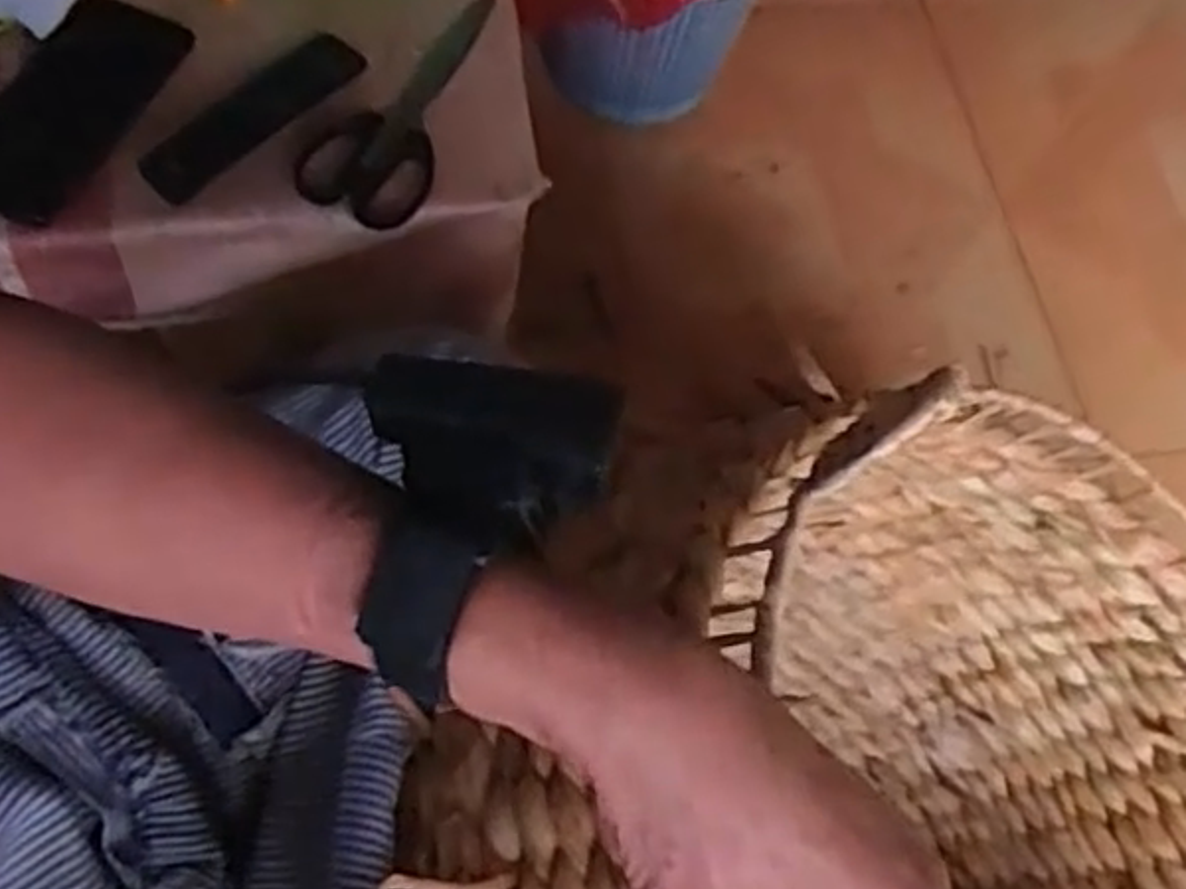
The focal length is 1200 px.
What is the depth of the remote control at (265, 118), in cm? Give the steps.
Opposite edges: (151, 188), (348, 44)
Real size across the view ~ 14.2 cm
Size in the image = sqrt((348 - 151)**2 + (188 - 44)**2) = 244 px
Depth = focal length * real size / size in the image = 1200 * 14.2 / 244 = 69.8 cm
